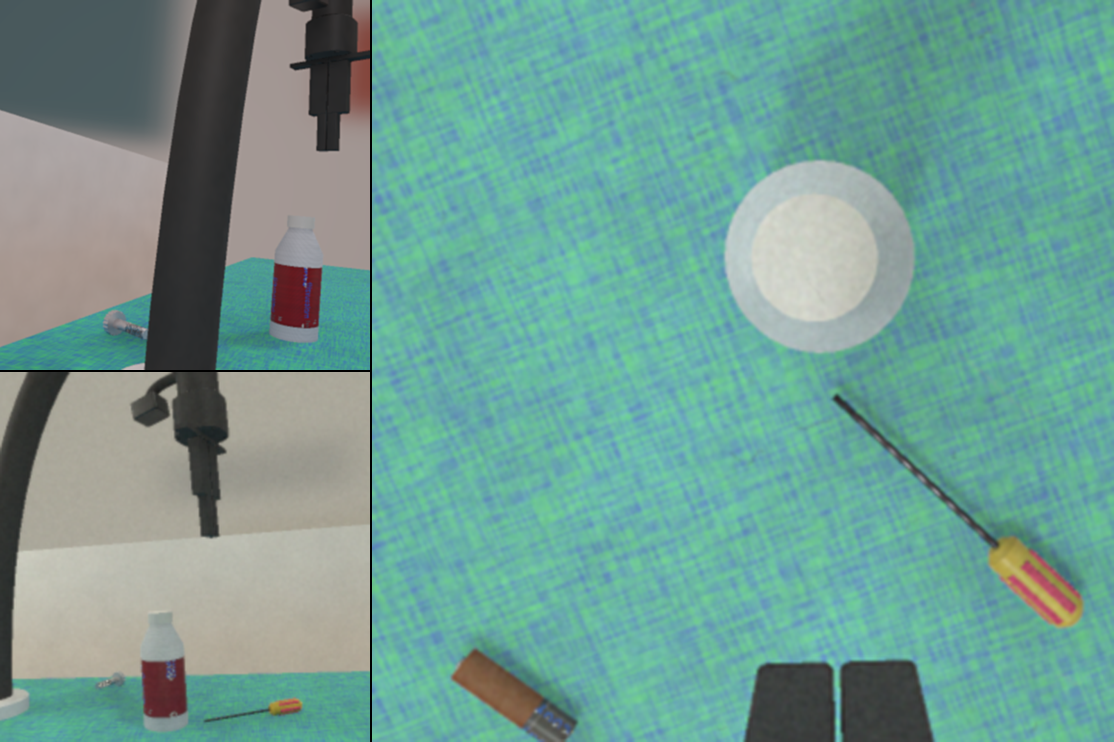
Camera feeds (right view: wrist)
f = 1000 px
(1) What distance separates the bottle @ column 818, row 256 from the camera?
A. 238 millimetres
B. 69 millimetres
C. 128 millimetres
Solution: A. 238 millimetres
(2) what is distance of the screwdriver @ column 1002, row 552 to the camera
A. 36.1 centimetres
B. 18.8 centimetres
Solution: A. 36.1 centimetres
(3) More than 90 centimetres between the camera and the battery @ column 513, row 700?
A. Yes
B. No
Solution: B. No
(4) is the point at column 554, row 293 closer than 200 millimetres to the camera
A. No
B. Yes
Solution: A. No
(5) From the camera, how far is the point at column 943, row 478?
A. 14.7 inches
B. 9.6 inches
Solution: A. 14.7 inches
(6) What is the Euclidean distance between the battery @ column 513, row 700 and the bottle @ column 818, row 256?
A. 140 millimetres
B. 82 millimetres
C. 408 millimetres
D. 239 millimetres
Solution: D. 239 millimetres
